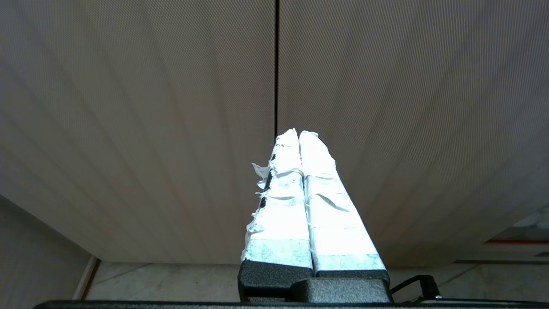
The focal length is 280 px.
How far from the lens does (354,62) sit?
0.761 ft

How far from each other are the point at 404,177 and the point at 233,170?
224mm

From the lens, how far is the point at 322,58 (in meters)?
0.229

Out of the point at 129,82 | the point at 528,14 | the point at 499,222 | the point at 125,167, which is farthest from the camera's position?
the point at 499,222

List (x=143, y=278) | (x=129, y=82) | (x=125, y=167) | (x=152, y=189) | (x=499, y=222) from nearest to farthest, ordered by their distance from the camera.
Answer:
(x=129, y=82) → (x=125, y=167) → (x=152, y=189) → (x=499, y=222) → (x=143, y=278)

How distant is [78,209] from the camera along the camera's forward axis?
1.516 ft

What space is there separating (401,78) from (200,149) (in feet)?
0.730

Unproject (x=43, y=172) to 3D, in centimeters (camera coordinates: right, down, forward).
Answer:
(-31.5, 1.7, 37.7)

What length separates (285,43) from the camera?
0.720 feet

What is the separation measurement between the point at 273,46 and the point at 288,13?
0.027 m

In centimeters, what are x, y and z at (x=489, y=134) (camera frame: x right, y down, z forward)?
(23.0, -2.8, 30.1)

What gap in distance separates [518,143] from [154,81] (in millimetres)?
392

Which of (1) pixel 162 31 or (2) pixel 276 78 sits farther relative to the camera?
(2) pixel 276 78

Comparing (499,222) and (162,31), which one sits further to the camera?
(499,222)

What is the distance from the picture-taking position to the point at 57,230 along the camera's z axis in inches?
21.38

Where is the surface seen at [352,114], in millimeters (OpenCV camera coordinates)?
(76, -45, 279)

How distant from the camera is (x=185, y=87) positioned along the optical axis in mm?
257

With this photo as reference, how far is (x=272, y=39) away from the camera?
21.8 centimetres

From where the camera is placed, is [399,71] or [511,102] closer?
[399,71]

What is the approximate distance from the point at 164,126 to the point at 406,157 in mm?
280

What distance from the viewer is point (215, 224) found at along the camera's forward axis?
494 millimetres

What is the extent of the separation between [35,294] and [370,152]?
68.5cm

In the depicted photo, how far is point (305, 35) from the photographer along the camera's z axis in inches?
8.44
